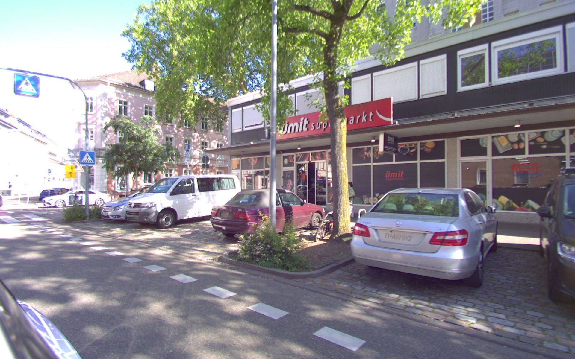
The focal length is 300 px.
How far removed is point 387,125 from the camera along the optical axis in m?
11.3

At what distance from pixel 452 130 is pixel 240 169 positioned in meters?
12.7

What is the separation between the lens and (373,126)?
11583mm

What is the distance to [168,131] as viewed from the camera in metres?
36.1

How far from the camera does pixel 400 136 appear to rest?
13035 mm

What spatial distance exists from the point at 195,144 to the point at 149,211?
97.4 ft

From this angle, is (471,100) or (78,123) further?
(78,123)

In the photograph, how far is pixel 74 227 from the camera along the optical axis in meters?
11.3

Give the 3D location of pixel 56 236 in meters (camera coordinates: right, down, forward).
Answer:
(-6.82, 1.70, 9.00)

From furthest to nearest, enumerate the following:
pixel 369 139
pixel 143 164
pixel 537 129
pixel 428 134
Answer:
1. pixel 143 164
2. pixel 369 139
3. pixel 428 134
4. pixel 537 129

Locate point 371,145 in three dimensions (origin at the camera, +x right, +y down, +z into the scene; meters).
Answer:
(4.10, -1.47, 13.89)

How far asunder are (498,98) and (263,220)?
9534 millimetres

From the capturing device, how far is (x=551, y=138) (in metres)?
9.86

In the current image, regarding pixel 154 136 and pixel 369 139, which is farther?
pixel 154 136

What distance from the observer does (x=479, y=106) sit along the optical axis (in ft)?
36.5

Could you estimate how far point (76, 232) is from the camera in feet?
33.0

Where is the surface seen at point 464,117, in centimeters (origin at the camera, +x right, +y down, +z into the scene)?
(584, -193, 964)

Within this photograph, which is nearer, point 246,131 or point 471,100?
point 471,100

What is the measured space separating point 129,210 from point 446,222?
10641 millimetres

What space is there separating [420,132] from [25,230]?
1510 cm

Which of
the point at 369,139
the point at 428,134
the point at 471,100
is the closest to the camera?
the point at 471,100

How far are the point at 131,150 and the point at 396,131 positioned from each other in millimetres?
13398

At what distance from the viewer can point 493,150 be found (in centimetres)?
1084
